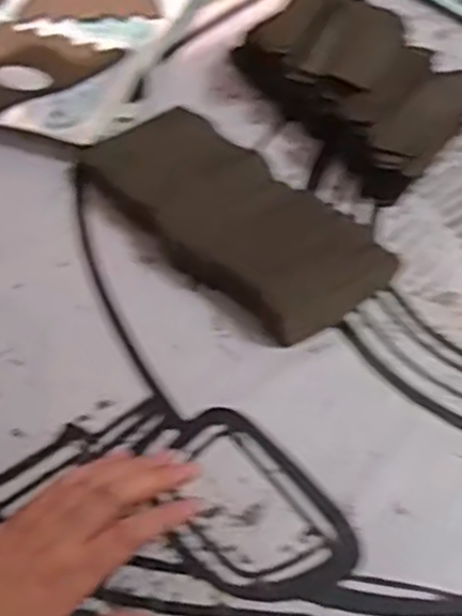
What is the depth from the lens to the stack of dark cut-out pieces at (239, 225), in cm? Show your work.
Edges: (116, 134), (353, 309)
True size parallel to the image plane ≈ 21.8 cm
Size in pixels = √((353 - 116)² + (309 - 134)²) = 295 px
Focal length ≈ 770 px
Distance = focal length × true size / size in pixels = 770 × 21.8 / 295 = 56.9 cm
